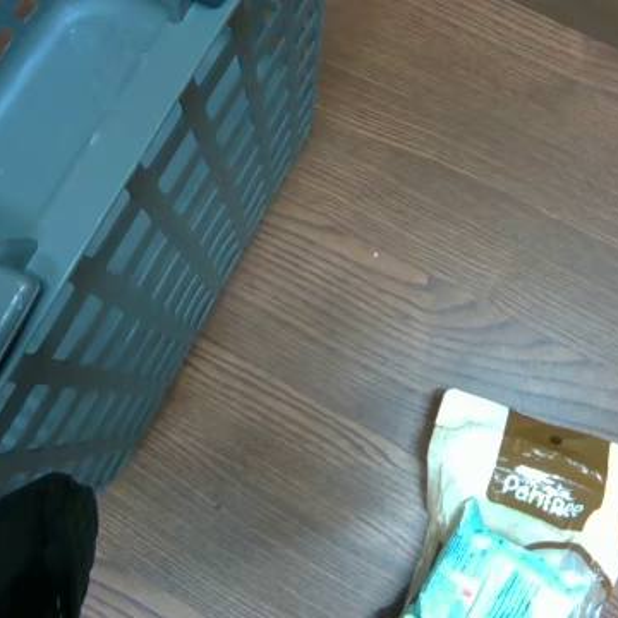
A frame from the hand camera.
Where is the grey plastic basket at [57, 139] relative to my fingertips, in my own frame? Answer in metres. Leave out the unit. Use signs: + is right and down and forward.
Answer: (-0.231, -0.002, 0.371)
Relative to the gripper, is the beige snack pouch at [550, 479] on the left? (yes/no)
Answer: no
if the hand moves 0.49 m straight ahead, does it still fall short of the beige snack pouch at [550, 479]
(yes/no)
Answer: no
